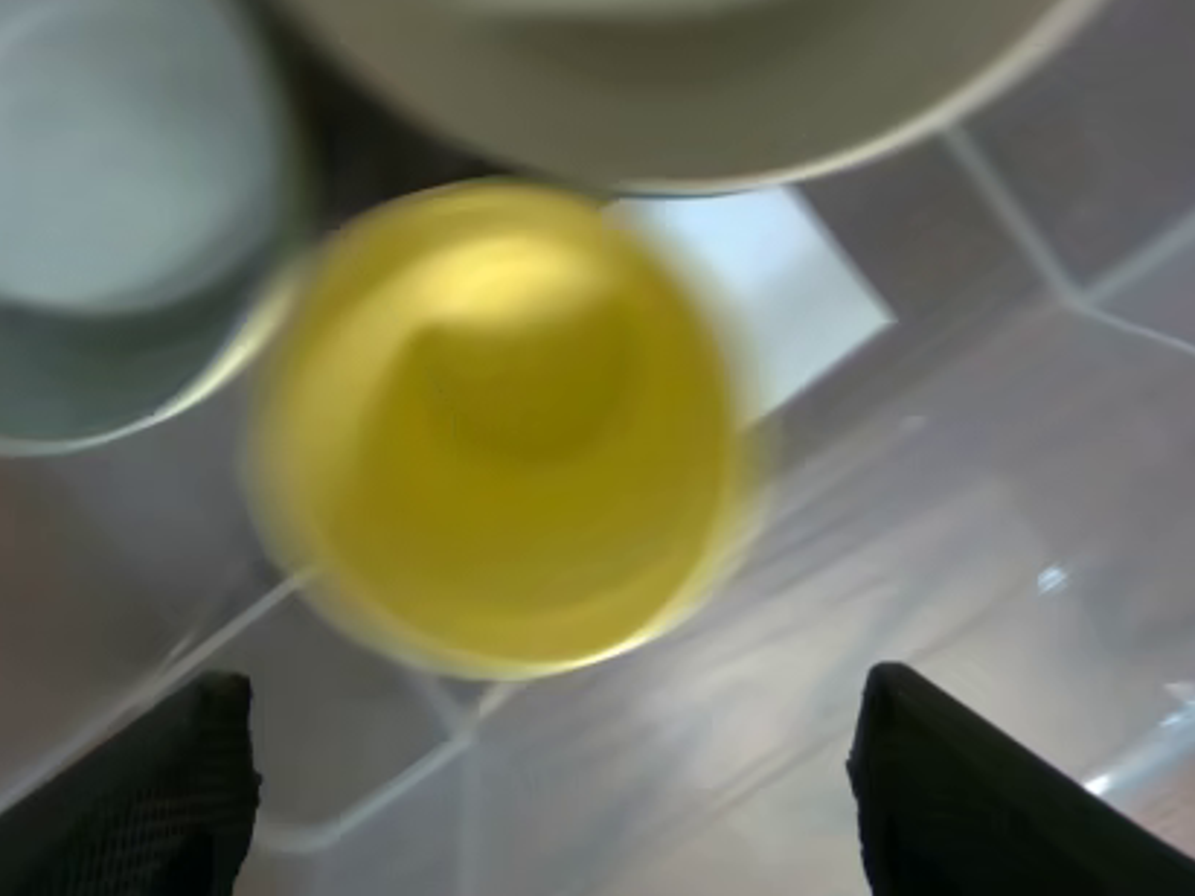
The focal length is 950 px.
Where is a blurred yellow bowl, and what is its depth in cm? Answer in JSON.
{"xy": [501, 426], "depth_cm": 22.3}
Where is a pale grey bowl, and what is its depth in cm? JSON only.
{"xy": [18, 149], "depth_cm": 24.3}
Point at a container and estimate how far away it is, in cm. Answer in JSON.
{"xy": [1135, 528], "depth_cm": 26.3}
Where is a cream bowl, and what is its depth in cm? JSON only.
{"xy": [702, 4], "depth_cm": 22.0}
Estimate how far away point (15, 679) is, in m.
0.289
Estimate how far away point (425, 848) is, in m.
0.289
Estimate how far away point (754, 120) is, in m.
0.184
